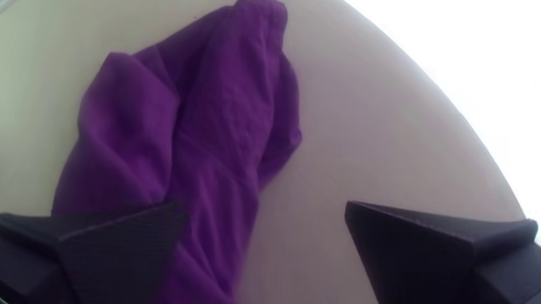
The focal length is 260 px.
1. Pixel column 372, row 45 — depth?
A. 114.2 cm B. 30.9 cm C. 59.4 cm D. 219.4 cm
B
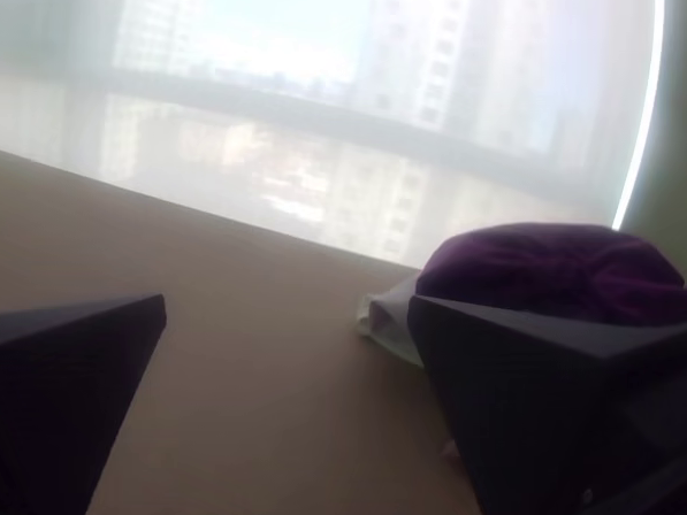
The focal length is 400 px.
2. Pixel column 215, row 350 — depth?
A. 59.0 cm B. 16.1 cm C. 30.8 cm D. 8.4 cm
C
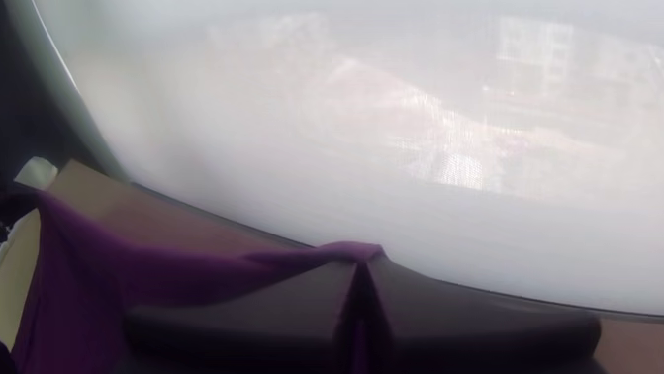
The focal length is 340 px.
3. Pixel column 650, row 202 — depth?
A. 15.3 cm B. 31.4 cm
B
